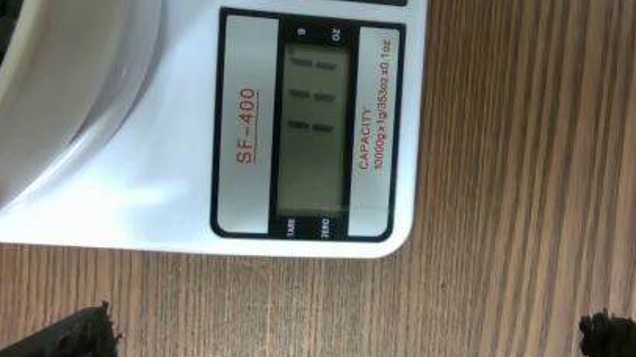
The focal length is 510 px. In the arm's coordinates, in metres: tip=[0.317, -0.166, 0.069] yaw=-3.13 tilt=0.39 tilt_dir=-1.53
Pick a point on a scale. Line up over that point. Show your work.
Scale: at (256, 163)
Spot straight below the gripper: (363, 253)
Offset right in the image ≈ -0.032 m
Offset up in the image ≈ 0.027 m
Image right, in the arm's axes = (cos(yaw), sin(yaw)) = (cos(-3.13), sin(-3.13)) = (-1.000, -0.012)
Image up, in the arm's axes = (-sin(yaw), cos(yaw)) = (0.012, -1.000)
Move = offset right × image right + offset up × image up = -0.032 × (-1.000, -0.012) + 0.027 × (0.012, -1.000) = (0.032, -0.027) m
New position = tip + move = (0.317, -0.166) + (0.032, -0.027) = (0.349, -0.193) m
Length of the move = √(0.032² + (-0.027)²) = 0.042 m
Lined up already (within 0.02 m)? 0.042 ≥ 0.02, so no
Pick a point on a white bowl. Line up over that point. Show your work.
White bowl: at (71, 32)
Spot straight below the gripper: (363, 253)
Offset right in the image ≈ -0.046 m
Offset up in the image ≈ 0.055 m
Image right, in the arm's axes = (cos(yaw), sin(yaw)) = (cos(-3.13), sin(-3.13)) = (-1.000, -0.012)
Image up, in the arm's axes = (-sin(yaw), cos(yaw)) = (0.012, -1.000)
Move = offset right × image right + offset up × image up = -0.046 × (-1.000, -0.012) + 0.055 × (0.012, -1.000) = (0.047, -0.054) m
New position = tip + move = (0.317, -0.166) + (0.047, -0.054) = (0.364, -0.220) m
Length of the move = √(0.047² + (-0.054)²) = 0.072 m
Lined up already (within 0.02 m)? 0.072 ≥ 0.02, so no
